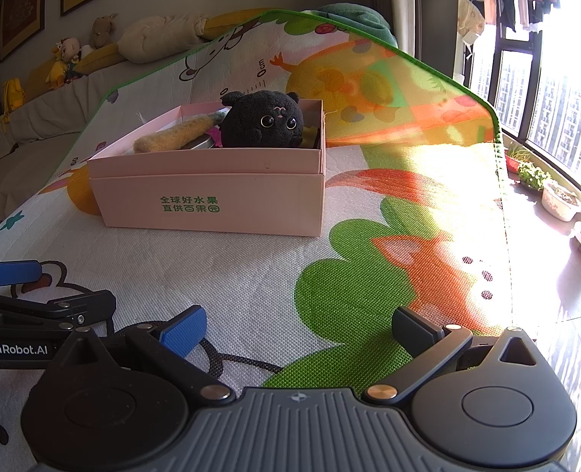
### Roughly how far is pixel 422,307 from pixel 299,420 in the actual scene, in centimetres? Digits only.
13.7

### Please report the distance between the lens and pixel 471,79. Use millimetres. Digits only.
2606

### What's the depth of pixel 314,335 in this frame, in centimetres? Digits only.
14.8

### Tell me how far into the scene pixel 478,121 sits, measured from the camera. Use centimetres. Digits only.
33.0

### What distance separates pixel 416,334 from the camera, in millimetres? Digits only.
101

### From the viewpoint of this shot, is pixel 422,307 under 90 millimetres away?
nope

